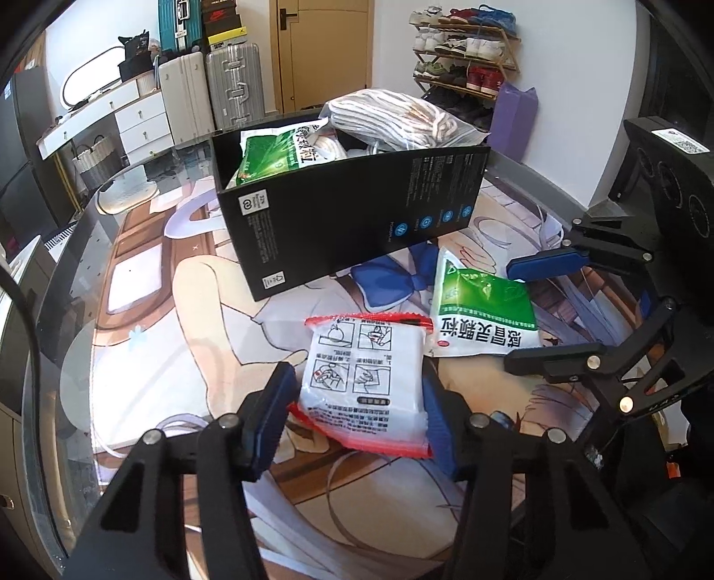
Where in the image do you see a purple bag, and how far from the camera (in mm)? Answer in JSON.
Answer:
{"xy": [515, 116], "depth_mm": 989}

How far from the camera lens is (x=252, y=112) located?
1.534m

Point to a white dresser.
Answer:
[125, 121]

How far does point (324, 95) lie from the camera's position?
208.5cm

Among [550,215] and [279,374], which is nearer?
[279,374]

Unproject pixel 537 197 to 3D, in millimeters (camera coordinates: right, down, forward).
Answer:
(229, -124, 271)

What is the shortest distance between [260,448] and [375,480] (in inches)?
2.27

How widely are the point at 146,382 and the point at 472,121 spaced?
1765 mm

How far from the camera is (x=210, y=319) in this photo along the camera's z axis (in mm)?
148

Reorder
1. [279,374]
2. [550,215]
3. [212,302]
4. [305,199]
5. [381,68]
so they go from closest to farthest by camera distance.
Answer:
[279,374], [305,199], [212,302], [550,215], [381,68]

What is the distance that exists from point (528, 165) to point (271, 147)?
5.646 feet

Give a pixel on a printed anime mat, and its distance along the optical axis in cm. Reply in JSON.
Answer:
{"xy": [178, 335], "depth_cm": 14.0}

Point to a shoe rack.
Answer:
[464, 58]

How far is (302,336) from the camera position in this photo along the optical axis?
14.3 cm

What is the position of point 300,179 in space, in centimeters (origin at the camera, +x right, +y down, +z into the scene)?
(-2.5, -5.4, 11.7)

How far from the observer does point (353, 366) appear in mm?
110

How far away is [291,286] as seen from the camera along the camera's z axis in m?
0.163

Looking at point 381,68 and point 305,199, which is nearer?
point 305,199

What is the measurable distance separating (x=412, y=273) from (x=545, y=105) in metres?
1.627

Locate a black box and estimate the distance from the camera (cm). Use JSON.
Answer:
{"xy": [357, 223], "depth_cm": 15.3}

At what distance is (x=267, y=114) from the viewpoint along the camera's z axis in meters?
2.028

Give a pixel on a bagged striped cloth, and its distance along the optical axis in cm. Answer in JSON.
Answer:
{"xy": [397, 118], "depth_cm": 15.6}

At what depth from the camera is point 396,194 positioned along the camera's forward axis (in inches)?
5.96
